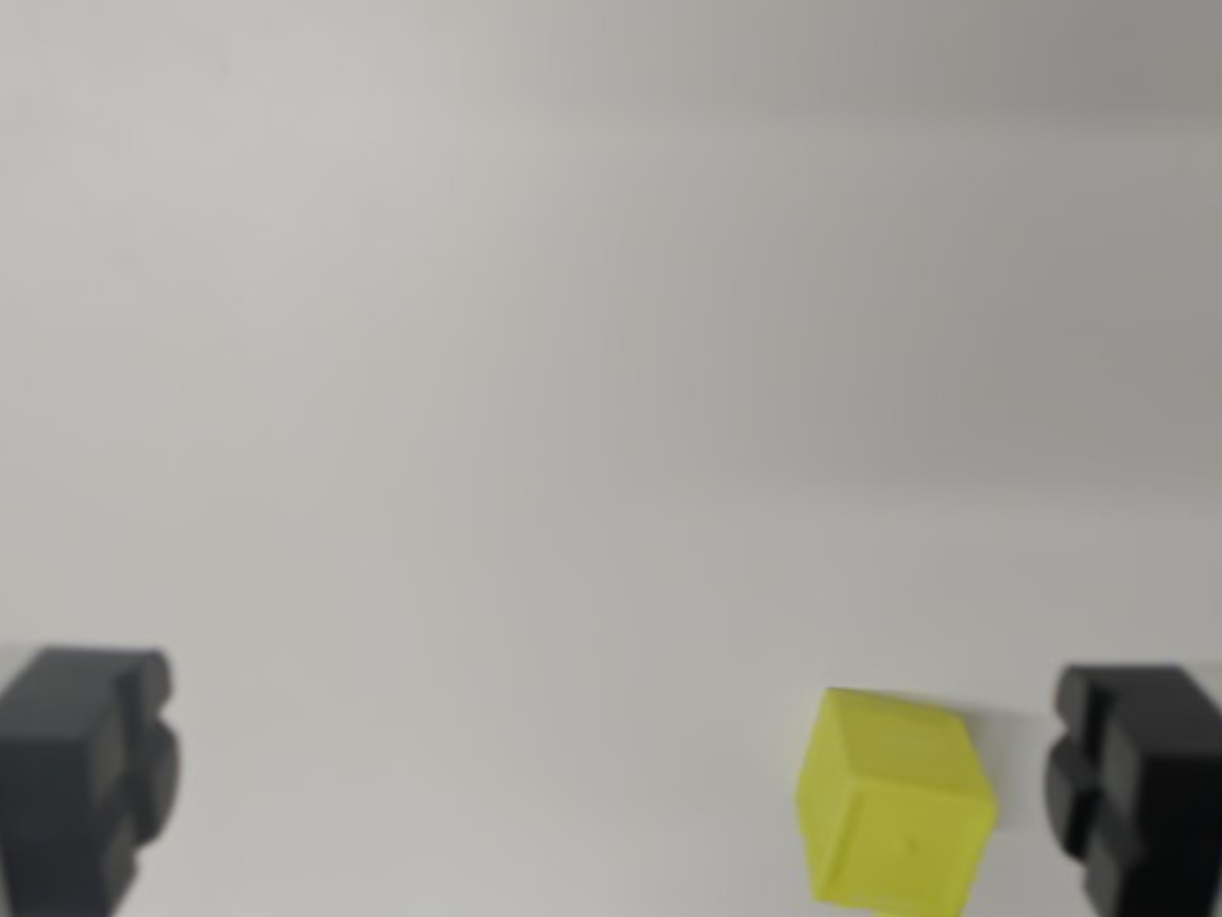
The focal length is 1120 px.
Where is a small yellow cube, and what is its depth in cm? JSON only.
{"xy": [891, 805], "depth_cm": 39.2}
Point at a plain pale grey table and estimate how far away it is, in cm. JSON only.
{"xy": [562, 299], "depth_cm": 39.5}
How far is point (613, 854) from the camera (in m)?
0.468
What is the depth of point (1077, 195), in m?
0.377
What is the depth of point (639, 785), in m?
0.457
